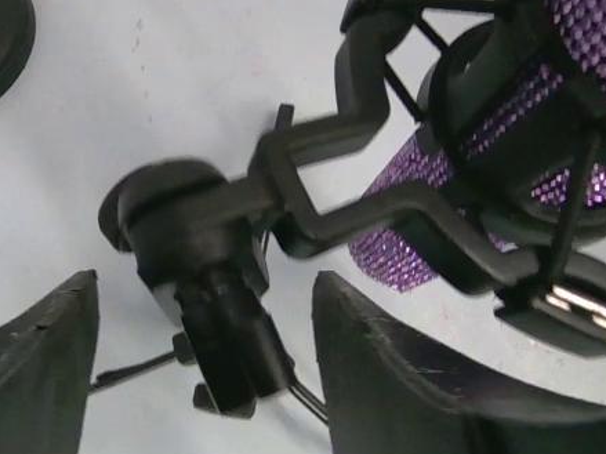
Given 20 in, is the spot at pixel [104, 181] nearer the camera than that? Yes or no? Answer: yes
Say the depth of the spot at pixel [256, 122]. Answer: around 294 mm
